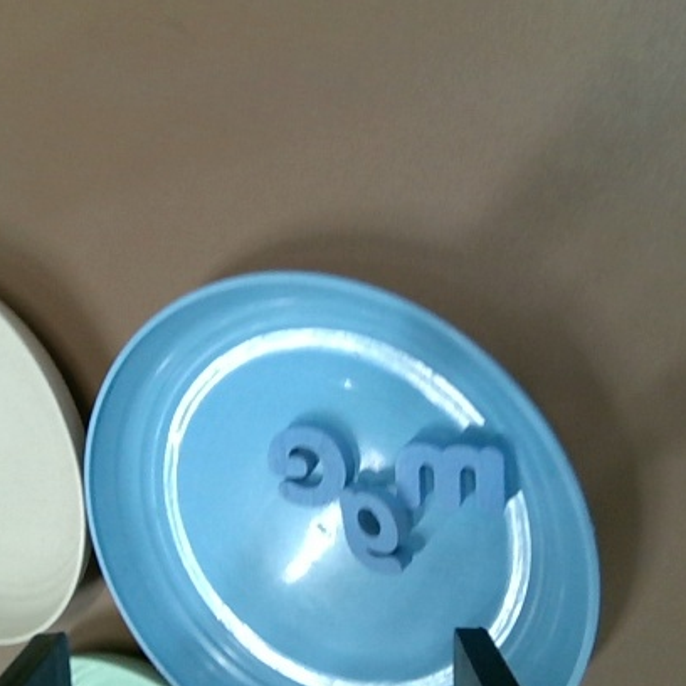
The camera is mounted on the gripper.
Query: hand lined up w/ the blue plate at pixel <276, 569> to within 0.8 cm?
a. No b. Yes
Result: a.
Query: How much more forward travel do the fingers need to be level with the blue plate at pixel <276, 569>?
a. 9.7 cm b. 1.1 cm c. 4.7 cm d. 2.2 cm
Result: a.
